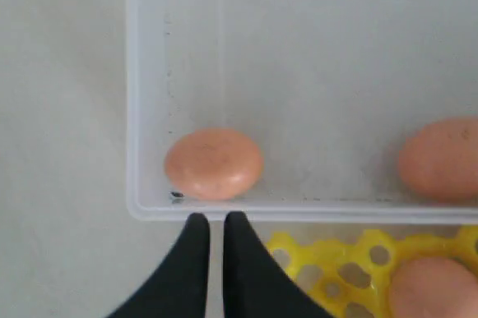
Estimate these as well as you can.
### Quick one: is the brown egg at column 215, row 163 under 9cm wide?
yes

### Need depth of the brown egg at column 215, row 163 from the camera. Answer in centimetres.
21.4

